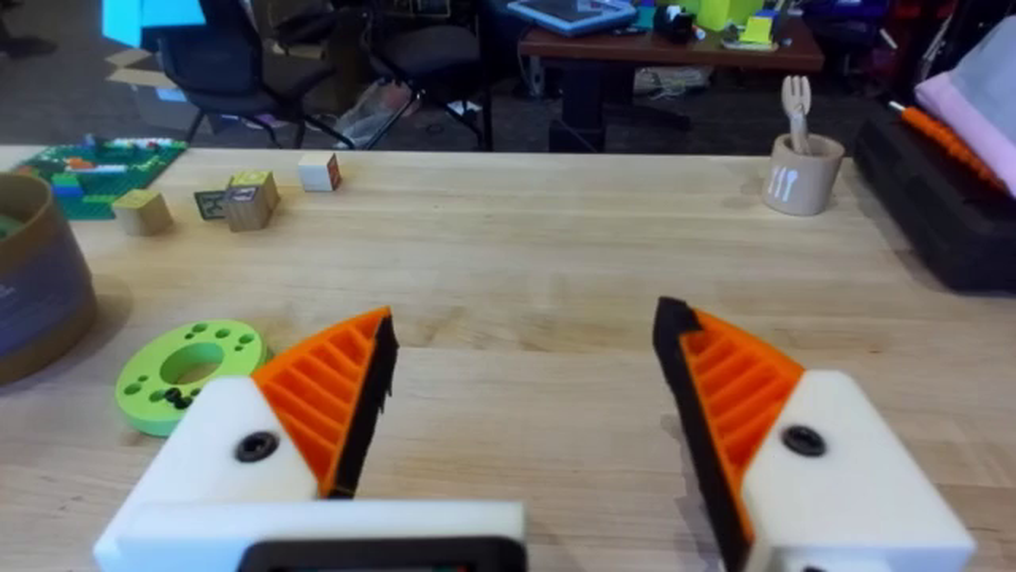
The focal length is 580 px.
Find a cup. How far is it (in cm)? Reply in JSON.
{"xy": [794, 173], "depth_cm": 53.9}
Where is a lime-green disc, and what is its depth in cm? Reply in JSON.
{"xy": [188, 367], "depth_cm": 39.6}
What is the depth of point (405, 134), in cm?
282.8
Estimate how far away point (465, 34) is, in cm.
276.5
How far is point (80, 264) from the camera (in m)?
0.419
